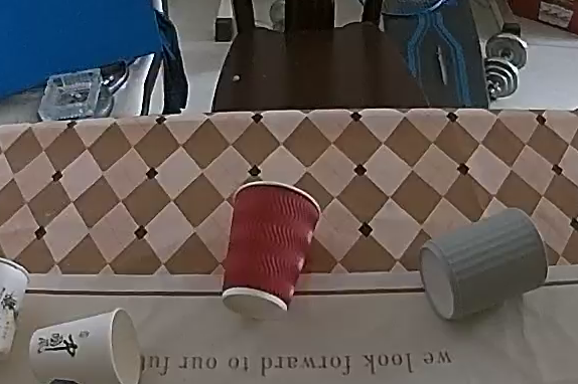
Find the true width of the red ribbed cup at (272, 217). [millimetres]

74 millimetres.

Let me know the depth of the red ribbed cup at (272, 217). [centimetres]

58.1 centimetres.

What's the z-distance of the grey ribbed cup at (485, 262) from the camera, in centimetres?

56.2 centimetres.

